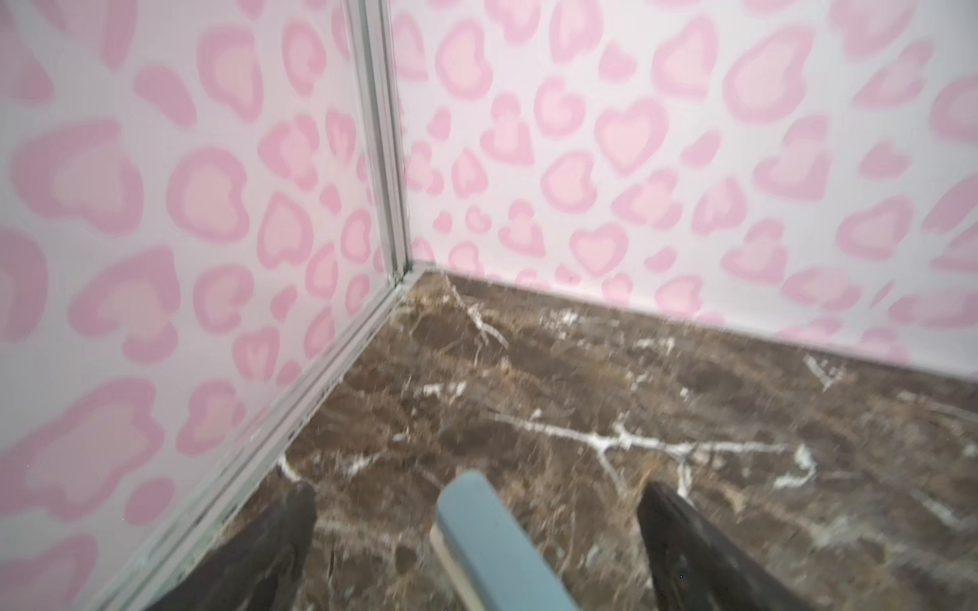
How far should you strafe to line up with the blue-grey block @ (492, 550)?
=> right by 0.010 m
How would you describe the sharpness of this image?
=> Soft and somewhat blurry
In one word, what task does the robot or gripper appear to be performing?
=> Grasping
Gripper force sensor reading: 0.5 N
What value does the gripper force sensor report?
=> 0.5 N
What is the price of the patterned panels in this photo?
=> The photo cannot show this
